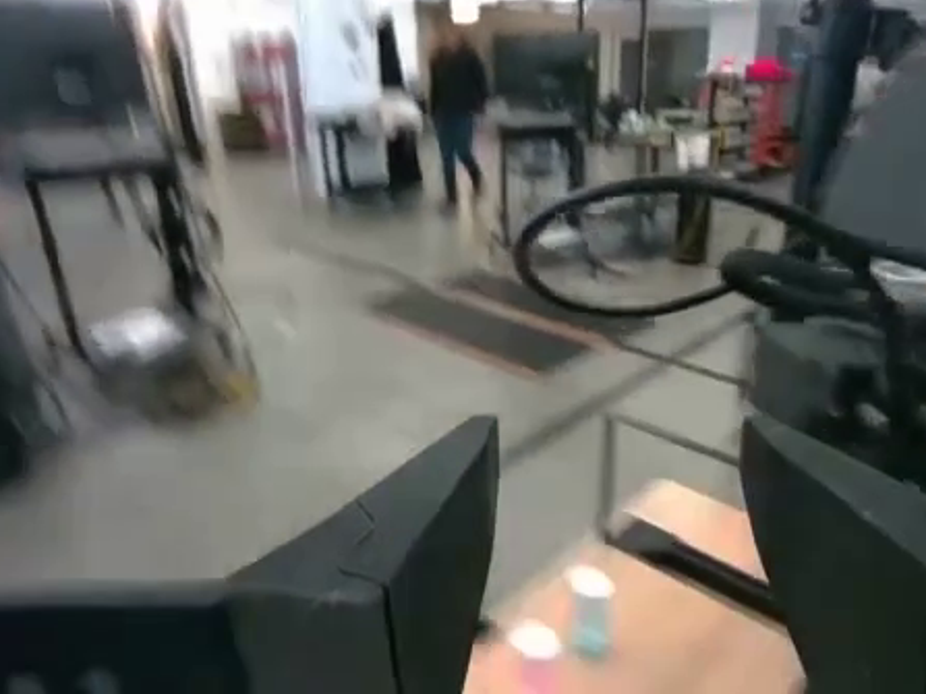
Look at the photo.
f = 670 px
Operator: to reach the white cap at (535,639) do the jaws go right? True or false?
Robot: false
